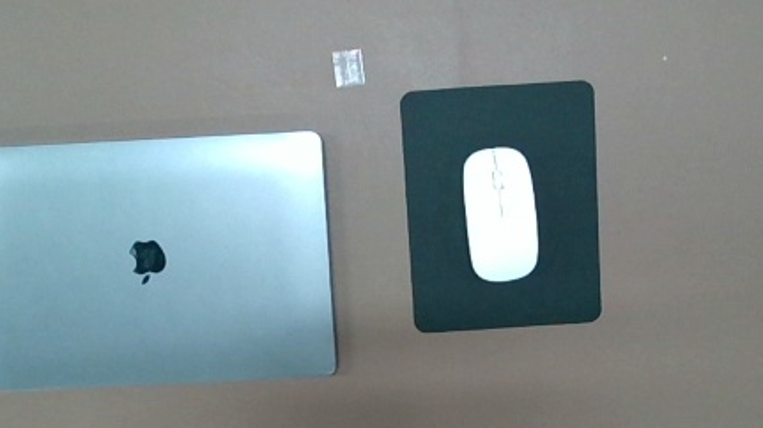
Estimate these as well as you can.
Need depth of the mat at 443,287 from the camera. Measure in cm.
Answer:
Approx. 59.6 cm
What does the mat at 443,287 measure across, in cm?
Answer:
Approx. 16.2 cm
